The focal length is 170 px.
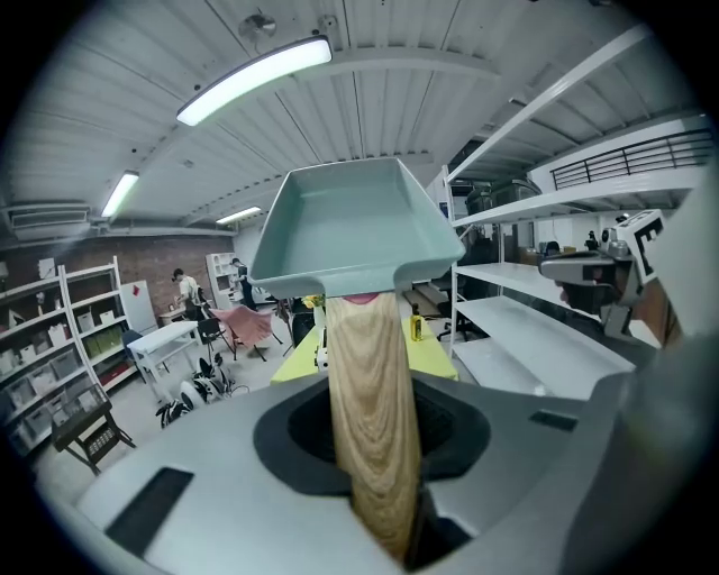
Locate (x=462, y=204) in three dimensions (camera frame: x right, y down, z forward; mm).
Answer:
(3147, -2582, 4604)

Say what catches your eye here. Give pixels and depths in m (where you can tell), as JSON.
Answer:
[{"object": "handle", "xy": [370, 416]}, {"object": "pan", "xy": [353, 224], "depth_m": 0.150}]

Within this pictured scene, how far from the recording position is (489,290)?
1796mm

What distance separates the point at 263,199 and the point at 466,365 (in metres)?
4.802

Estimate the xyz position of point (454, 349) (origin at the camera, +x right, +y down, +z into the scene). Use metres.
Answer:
(0.958, 0.661, 1.584)

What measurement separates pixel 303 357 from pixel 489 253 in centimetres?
277.3

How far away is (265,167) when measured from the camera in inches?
86.44

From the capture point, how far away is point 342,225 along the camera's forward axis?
150 mm

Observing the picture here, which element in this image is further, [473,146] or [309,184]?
[473,146]

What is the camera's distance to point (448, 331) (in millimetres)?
2125

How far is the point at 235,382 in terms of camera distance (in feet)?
5.307

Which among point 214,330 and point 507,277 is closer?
point 507,277

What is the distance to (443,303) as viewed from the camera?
2167 mm

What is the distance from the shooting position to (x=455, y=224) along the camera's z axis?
1.350 m

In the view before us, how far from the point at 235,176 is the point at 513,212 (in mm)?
3563

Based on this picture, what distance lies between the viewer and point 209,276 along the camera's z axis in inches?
143.61

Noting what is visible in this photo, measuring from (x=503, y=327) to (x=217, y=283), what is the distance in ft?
18.846
